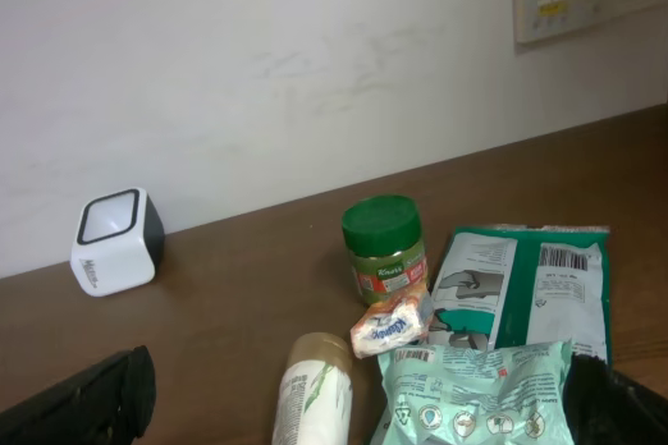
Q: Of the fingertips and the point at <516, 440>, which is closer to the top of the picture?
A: the fingertips
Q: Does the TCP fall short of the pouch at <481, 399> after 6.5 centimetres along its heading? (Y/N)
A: Y
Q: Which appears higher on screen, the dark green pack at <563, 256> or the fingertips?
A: the dark green pack at <563, 256>
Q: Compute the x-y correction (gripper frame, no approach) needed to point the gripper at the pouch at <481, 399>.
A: 7.3 centimetres to the right, 11.3 centimetres down
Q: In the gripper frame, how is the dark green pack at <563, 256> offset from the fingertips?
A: 18.3 centimetres to the right, 10.2 centimetres down, 24.3 centimetres forward
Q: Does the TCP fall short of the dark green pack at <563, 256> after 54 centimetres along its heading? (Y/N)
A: N
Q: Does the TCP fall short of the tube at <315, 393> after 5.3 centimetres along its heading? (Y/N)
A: Y
